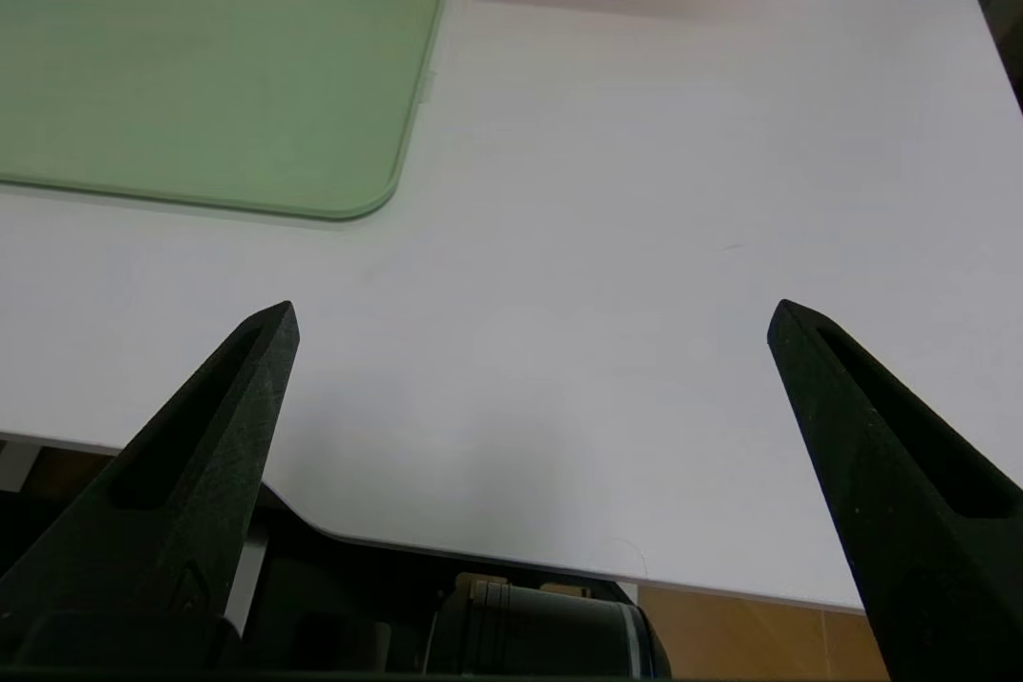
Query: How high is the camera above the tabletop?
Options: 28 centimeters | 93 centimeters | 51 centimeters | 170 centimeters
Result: 28 centimeters
